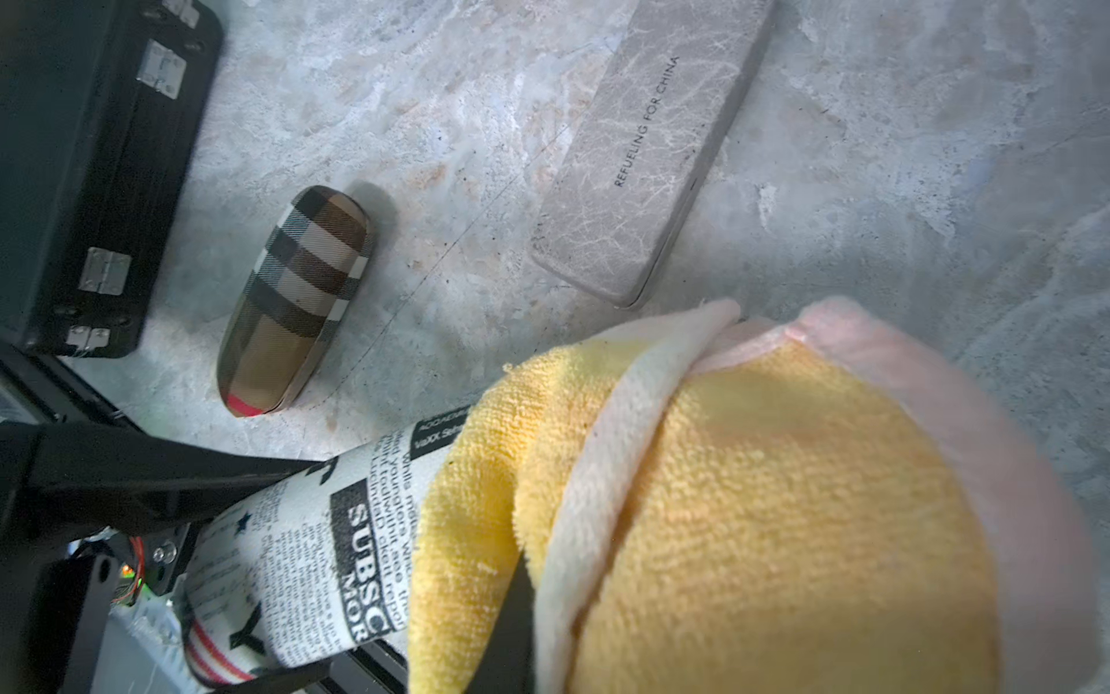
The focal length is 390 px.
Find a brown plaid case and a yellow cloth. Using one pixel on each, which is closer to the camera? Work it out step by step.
Brown plaid case: at (310, 266), depth: about 26.1 cm
Yellow cloth: at (815, 526), depth: about 6.7 cm
Compare the depths: 6.7 < 26.1
Answer: yellow cloth
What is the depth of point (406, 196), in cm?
28.6
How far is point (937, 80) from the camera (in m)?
0.197
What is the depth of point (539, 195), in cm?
25.5
